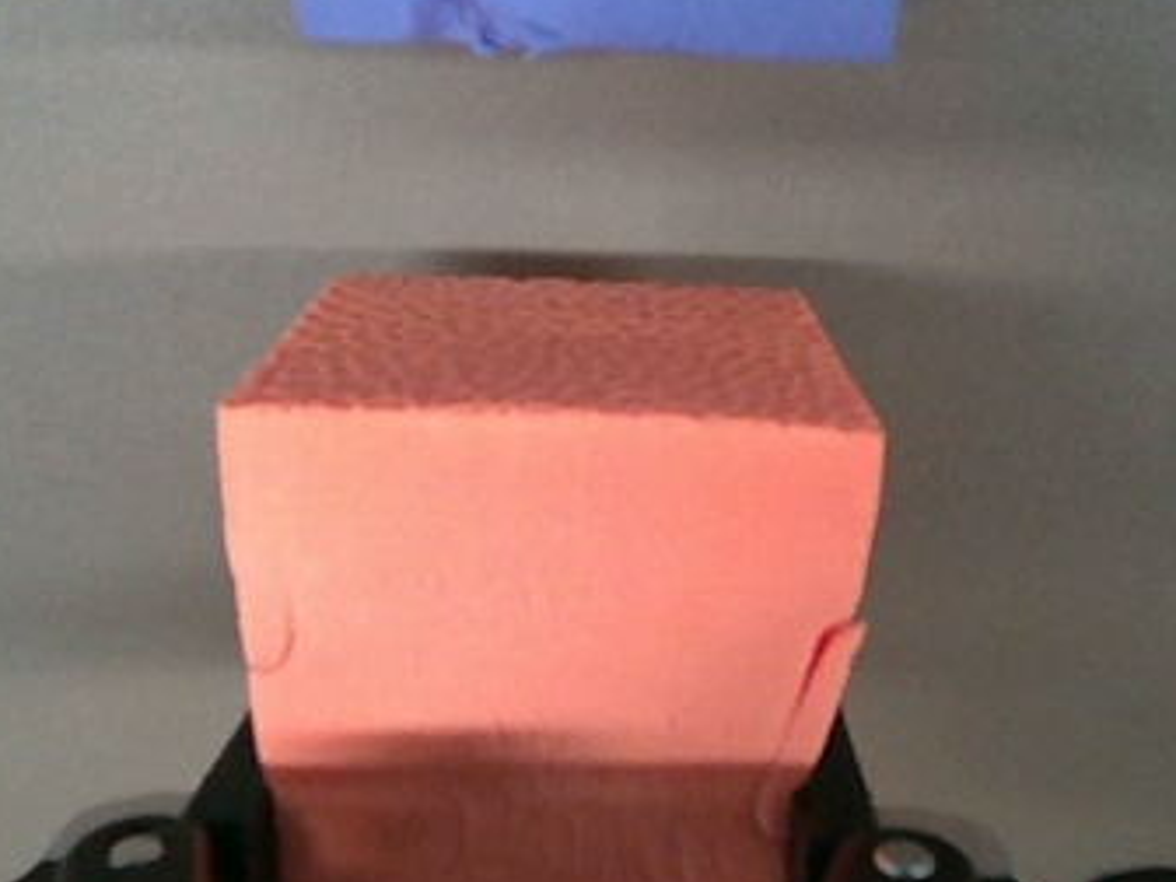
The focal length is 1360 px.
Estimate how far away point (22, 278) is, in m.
0.204
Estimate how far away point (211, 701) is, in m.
0.224
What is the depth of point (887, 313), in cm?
20.8
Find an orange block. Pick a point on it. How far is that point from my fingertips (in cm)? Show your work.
Where the fingertips would meet: at (552, 786), depth ≈ 16.4 cm
Orange block: at (551, 523), depth ≈ 12.0 cm
Ahead = object depth - fingertip depth = 12.0 - 16.4 = -4.4 cm
Right of the fingertips ≈ 0.3 cm
Down from the fingertips ≈ -4.0 cm
Total distance = √(ahead² + right² + down²) = √((-4.4)² + 0.3² + (-4.0)²) = 6.0 cm
